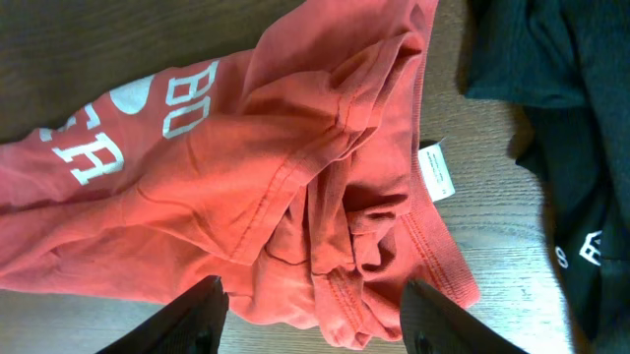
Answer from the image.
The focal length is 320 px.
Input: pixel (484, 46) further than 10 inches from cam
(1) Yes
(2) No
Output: (2)
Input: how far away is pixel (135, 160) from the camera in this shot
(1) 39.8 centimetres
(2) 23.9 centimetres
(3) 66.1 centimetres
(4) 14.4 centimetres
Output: (2)
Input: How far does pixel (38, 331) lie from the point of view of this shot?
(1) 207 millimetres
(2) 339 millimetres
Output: (2)
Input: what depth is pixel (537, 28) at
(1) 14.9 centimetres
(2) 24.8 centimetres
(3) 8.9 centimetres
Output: (1)
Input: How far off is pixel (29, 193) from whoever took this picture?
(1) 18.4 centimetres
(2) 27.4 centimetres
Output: (2)
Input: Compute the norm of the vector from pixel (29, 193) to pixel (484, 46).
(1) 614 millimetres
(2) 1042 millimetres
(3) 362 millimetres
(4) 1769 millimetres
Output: (3)
